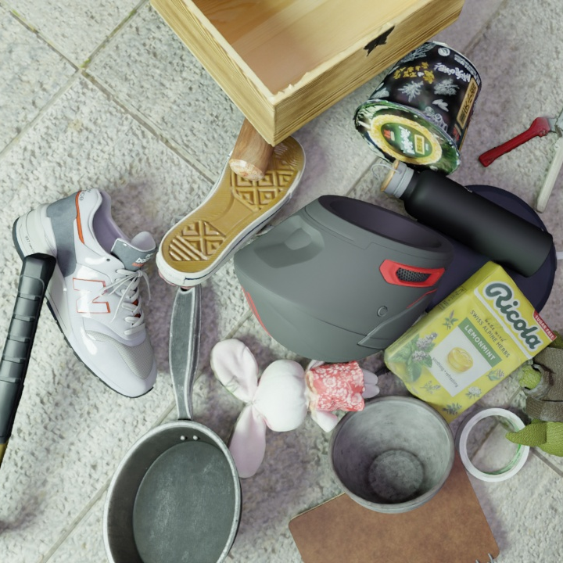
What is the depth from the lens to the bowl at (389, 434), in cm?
84.2
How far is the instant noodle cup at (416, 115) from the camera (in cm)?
85.5
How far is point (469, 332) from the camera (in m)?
0.84
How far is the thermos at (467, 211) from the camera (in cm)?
86.1
